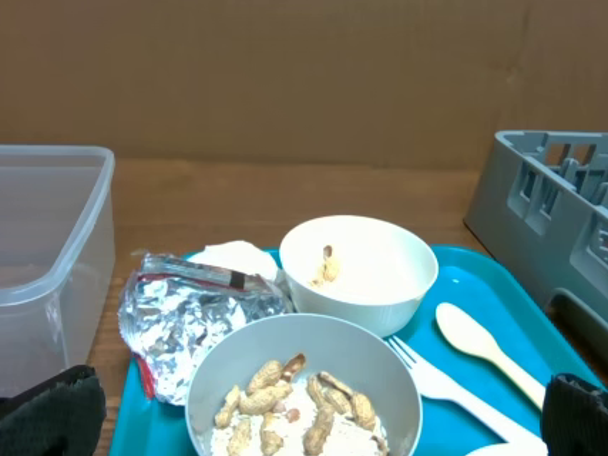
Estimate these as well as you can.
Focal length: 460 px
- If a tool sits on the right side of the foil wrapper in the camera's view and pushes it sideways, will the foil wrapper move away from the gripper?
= yes
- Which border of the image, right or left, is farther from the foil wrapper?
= right
